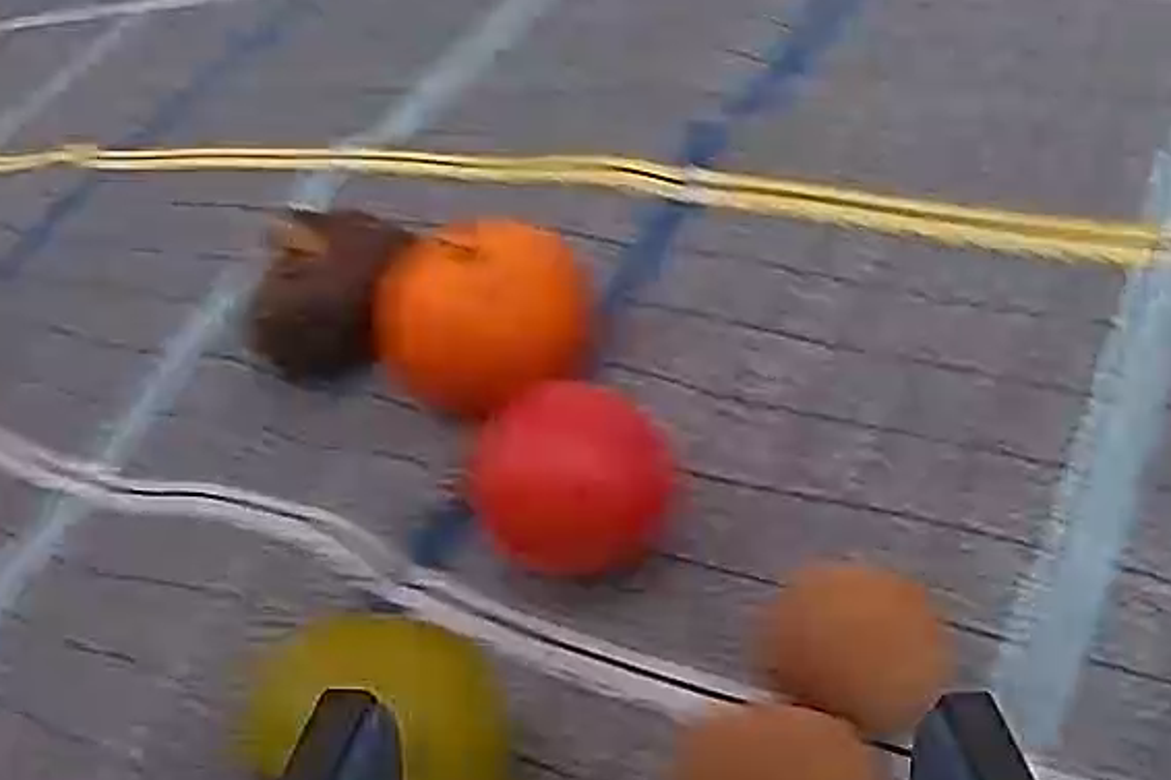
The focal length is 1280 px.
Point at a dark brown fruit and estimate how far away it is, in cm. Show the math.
Pixel: (309, 321)
Edges: (296, 380), (351, 210)
Apparent size = sqrt((351 - 296)**2 + (380 - 210)**2) = 179 px
True size ~ 3.7 cm
Distance = focal length * true size / apparent size = 1280 * 3.7 / 179 = 26.5 cm
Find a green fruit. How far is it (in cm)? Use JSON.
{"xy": [435, 685], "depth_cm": 16.2}
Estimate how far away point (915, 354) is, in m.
0.221
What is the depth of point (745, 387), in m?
0.227
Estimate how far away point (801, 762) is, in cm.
15.1
